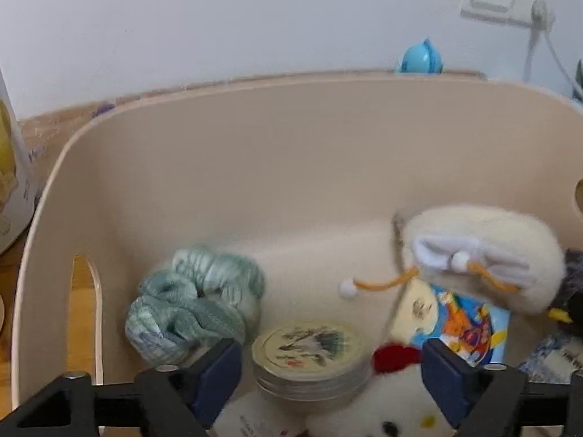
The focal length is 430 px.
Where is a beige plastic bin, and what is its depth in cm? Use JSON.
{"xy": [294, 174], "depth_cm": 24.2}
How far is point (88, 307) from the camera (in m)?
0.23
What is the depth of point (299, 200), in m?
0.26
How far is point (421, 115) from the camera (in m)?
0.24
